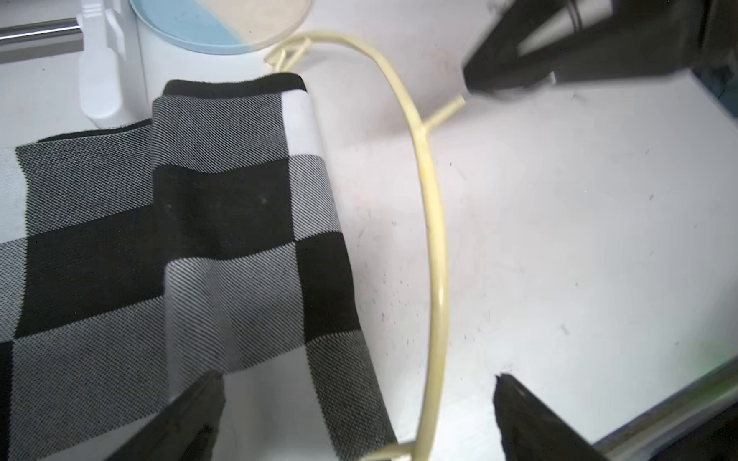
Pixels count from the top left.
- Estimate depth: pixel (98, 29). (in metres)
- 0.242m
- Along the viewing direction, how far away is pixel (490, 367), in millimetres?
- 228mm
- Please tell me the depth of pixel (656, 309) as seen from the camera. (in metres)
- 0.266m
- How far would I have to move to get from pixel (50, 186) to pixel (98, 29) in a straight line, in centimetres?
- 13.8cm
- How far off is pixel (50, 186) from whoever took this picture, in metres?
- 0.224m
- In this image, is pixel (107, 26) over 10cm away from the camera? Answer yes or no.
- yes
